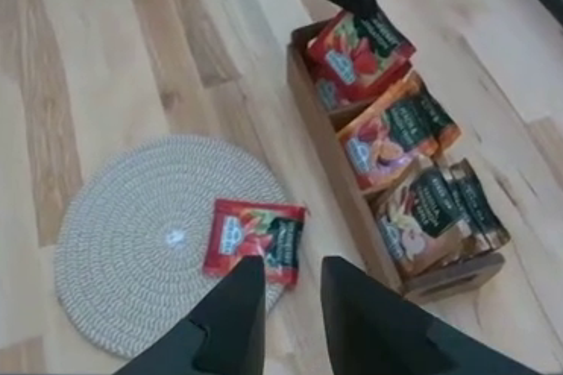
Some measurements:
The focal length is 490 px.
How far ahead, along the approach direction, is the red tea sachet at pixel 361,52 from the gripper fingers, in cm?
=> 32.7 cm
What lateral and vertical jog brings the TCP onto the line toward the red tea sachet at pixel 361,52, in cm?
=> 8.5 cm right and 1.8 cm up
